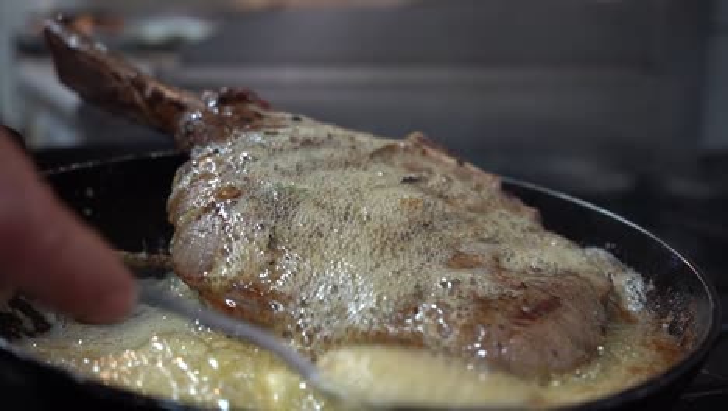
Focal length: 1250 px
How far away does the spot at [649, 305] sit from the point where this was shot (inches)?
Around 20.9 inches

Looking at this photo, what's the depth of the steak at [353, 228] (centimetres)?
Around 51.5 centimetres

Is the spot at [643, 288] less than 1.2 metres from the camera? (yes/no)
Yes

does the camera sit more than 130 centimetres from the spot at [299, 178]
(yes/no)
No

